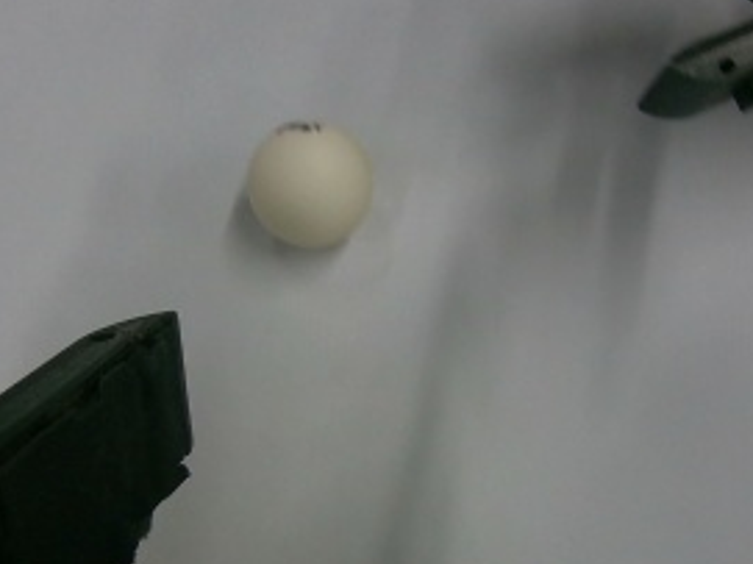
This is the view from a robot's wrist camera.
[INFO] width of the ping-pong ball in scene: 3.8 centimeters.
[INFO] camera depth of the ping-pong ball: 18.0 centimeters.
